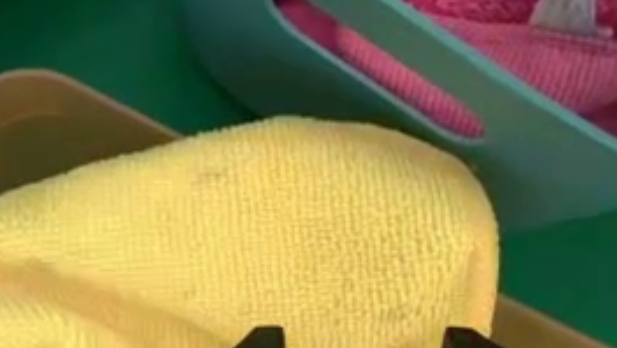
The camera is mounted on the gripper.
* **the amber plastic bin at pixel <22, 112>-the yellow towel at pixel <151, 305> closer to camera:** yellow towel
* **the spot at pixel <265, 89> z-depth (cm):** 24.2
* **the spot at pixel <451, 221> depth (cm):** 14.6
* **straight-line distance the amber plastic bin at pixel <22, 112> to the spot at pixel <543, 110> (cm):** 14.5
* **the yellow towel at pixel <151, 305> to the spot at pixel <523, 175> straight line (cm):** 9.9
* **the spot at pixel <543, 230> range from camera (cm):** 28.6
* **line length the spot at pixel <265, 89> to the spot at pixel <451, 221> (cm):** 11.1
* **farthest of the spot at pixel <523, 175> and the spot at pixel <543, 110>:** spot at pixel <523, 175>
